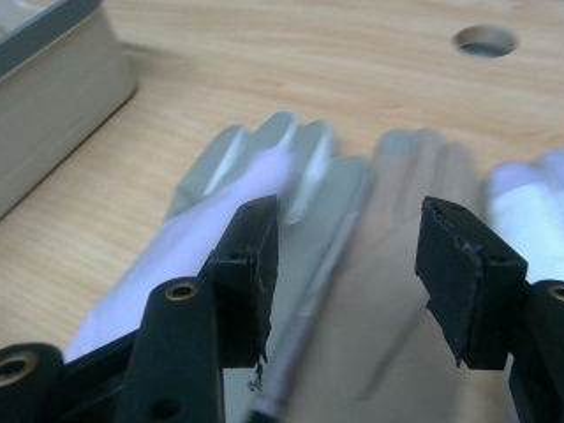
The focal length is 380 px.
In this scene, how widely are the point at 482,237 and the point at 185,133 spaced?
259 mm

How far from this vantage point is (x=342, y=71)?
314 mm

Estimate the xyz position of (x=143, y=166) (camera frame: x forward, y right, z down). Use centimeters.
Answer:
(28.4, -9.9, -3.2)

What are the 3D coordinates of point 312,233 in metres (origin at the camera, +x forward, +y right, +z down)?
(0.195, 0.016, 0.011)

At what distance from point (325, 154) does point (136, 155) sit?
14.8 cm

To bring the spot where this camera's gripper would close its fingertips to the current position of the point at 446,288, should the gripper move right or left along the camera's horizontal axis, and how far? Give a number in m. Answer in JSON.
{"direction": "right", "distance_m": 0.018}

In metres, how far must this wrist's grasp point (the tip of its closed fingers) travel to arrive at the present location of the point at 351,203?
0.10

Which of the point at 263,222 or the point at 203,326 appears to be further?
the point at 263,222

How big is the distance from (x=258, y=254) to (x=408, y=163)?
0.17 meters

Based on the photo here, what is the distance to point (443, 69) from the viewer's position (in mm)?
294

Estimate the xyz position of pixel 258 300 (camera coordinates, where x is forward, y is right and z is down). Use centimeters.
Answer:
(7.7, -0.5, 1.8)

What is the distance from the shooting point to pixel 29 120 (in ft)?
0.87

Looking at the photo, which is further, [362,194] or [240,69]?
[240,69]

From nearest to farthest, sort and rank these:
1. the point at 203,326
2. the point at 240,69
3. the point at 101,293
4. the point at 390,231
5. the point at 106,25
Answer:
1. the point at 203,326
2. the point at 390,231
3. the point at 101,293
4. the point at 106,25
5. the point at 240,69

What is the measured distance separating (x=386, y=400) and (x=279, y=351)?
50 mm

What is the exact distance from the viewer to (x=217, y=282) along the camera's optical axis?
0.246ft

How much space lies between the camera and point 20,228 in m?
0.27

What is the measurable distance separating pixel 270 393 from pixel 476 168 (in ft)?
0.59

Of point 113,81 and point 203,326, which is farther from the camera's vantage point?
point 113,81

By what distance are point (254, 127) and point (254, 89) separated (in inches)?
1.88

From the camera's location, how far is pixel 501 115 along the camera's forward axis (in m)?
0.26

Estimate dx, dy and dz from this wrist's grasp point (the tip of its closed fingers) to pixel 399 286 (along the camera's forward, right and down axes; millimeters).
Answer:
(66, 38, 29)

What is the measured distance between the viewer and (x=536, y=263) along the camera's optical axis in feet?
0.51

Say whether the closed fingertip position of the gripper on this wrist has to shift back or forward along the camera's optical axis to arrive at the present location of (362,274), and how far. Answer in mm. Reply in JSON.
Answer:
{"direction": "forward", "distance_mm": 75}

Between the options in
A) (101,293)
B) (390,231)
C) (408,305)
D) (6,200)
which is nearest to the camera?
(408,305)

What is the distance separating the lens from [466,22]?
0.33 m

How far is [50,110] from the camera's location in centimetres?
27.5
